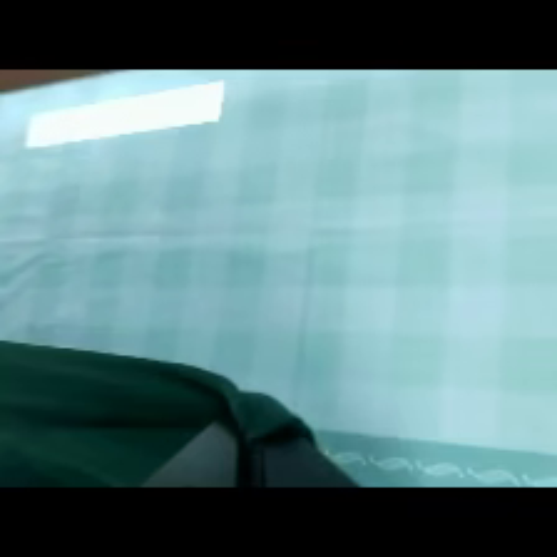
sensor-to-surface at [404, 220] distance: 489 mm.
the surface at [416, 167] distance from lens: 499 mm.
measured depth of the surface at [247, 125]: 583 mm.
